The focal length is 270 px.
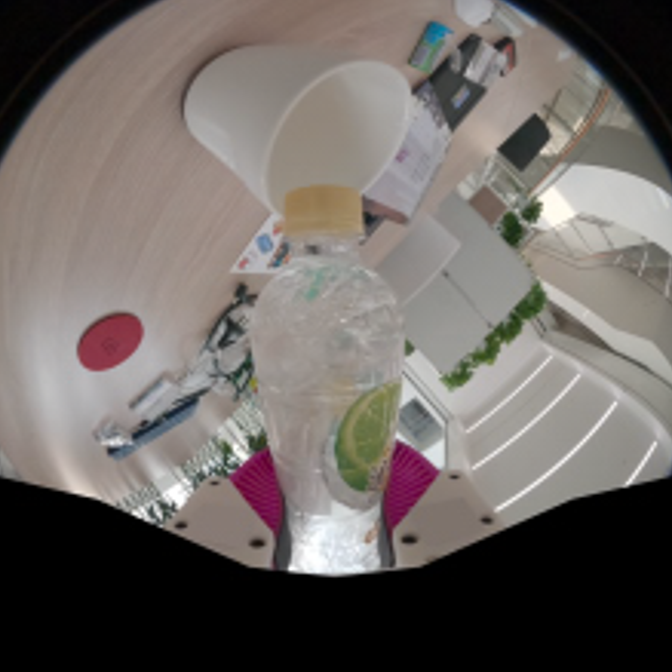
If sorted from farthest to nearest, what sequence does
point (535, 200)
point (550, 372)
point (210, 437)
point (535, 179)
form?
point (550, 372) > point (535, 179) > point (535, 200) > point (210, 437)

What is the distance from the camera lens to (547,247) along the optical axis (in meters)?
4.32

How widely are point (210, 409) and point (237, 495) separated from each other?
74.0 centimetres

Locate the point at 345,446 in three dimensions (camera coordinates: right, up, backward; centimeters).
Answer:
(0.3, -3.9, -8.8)

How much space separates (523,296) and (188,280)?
10.150 ft

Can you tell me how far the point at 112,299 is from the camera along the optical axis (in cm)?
17.1

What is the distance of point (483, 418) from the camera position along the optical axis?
705.0 cm

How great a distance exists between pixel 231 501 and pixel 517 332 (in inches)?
128.74

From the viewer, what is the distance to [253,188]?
0.315 ft

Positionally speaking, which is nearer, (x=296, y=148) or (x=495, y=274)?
(x=296, y=148)

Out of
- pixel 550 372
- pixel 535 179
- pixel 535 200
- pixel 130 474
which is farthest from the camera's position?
pixel 550 372

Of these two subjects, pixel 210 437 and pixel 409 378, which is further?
pixel 409 378

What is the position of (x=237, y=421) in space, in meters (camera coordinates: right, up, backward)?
(-1.146, -1.006, -2.887)

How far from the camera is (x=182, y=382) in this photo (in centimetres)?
41.1

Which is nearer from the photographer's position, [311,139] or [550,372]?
[311,139]

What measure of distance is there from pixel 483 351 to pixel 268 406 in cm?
316.6

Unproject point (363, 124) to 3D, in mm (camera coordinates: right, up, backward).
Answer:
(15, 113, -110)

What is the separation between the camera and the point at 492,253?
241.1cm

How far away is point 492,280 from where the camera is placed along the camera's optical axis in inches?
97.46

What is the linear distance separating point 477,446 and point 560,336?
3953mm

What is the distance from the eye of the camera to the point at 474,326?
2640mm

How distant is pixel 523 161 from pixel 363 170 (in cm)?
148.3

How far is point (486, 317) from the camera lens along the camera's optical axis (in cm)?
257.8
